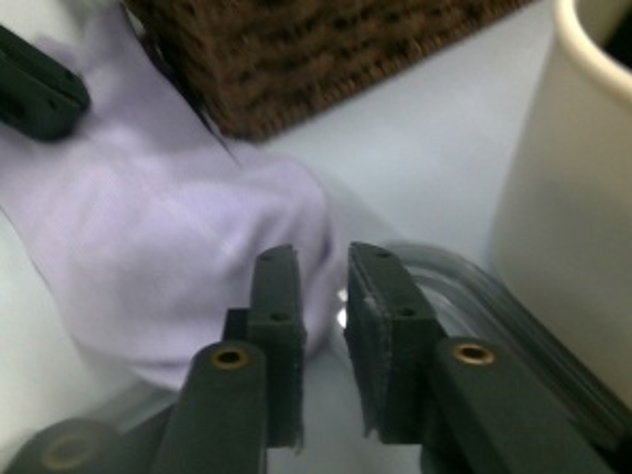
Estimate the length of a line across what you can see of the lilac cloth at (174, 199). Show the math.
Physical size ≈ 8.2 cm
Opposite edges: (50, 289), (251, 145)
Size in the image = √((251 - 50)² + (289 - 145)²) = 247 px
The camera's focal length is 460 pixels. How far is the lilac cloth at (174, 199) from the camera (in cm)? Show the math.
Depth = focal length × physical size / size in the image = 460 × 8.2 / 247 = 15.3 cm
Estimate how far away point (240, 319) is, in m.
0.082
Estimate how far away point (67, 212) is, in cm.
14.9
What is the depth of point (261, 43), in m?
0.143
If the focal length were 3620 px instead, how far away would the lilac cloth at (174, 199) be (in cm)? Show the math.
Depth = focal length × physical size / size in the image = 3620 × 8.2 / 247 = 120.2 cm
